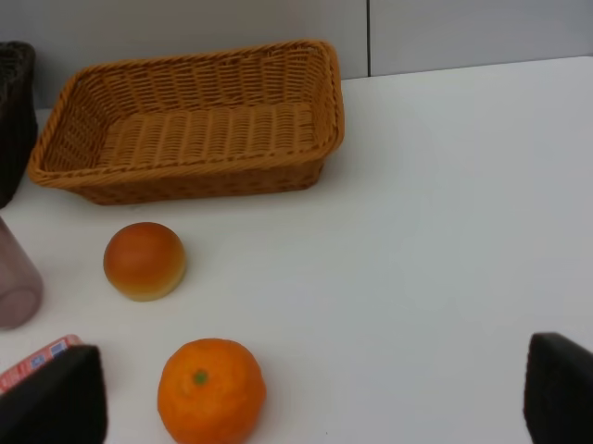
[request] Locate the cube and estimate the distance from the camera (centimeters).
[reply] This photo doesn't show any cube.
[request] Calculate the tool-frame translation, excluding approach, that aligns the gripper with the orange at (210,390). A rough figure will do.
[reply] Move 6 cm to the left and 16 cm down to align with the orange at (210,390).
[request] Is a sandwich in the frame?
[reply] No.
